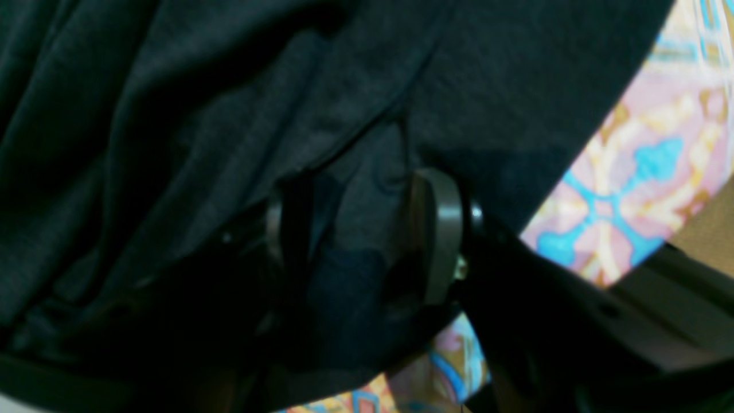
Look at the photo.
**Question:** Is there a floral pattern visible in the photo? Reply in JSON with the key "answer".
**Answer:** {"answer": "yes"}

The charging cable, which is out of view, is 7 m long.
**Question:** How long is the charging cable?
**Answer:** 7 m

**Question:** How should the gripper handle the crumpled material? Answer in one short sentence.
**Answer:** Pinch a raised fold gently and lift slowly so it doesn't snag.

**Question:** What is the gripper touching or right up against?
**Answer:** dark fabric

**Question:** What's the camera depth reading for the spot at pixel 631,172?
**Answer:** 0.105 metres

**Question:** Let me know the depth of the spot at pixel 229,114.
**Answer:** 0.109 metres

